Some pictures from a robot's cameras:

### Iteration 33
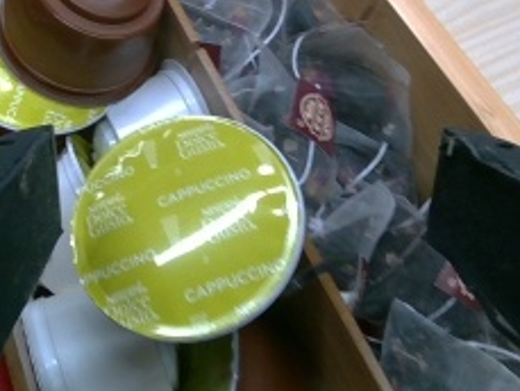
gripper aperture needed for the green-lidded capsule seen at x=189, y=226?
approx. 53 mm

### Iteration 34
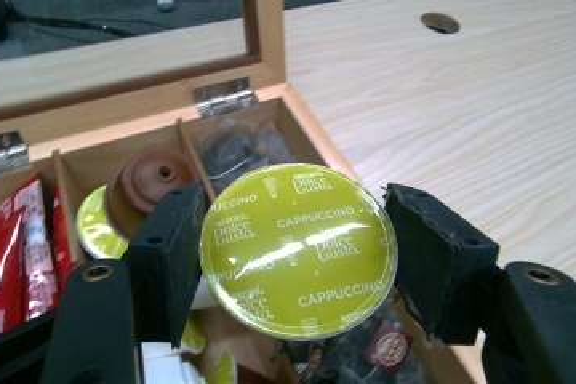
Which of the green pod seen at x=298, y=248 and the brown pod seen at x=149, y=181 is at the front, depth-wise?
the green pod
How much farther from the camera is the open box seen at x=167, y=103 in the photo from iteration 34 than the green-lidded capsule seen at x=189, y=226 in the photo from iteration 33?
104 mm
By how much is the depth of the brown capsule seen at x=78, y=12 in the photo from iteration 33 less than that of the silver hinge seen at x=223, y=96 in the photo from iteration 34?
96 mm
